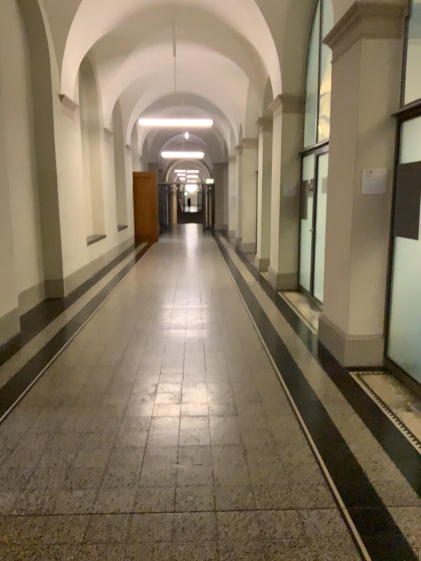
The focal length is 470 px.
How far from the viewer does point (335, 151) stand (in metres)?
4.12

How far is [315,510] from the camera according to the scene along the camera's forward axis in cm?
228

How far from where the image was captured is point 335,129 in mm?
4109

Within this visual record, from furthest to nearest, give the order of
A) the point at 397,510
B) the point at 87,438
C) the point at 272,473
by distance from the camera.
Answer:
the point at 87,438, the point at 272,473, the point at 397,510

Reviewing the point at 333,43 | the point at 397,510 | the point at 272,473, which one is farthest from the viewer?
the point at 333,43

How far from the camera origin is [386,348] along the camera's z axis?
4.33 m

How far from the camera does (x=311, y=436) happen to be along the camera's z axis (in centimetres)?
298

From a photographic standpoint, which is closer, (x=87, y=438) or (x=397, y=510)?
(x=397, y=510)

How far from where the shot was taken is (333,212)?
4.17 m

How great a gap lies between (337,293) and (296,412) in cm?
138

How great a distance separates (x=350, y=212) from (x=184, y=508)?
9.18 ft

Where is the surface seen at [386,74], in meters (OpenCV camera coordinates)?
(1.44, -1.69, 3.86)

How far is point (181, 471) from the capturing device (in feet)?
8.53

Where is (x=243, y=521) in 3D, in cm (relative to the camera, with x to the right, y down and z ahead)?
(15, 115, 221)

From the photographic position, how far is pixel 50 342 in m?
4.93

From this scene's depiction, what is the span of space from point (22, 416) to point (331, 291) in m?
2.82

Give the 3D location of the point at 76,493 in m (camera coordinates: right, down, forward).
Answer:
(-0.70, 1.11, 2.42)

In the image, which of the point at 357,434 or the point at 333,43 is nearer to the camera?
the point at 357,434

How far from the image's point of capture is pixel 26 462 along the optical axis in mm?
2701

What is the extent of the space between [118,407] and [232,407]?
2.71ft

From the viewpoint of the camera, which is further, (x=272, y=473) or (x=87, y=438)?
(x=87, y=438)

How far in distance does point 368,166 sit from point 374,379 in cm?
180

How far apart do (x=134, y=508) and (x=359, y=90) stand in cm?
353
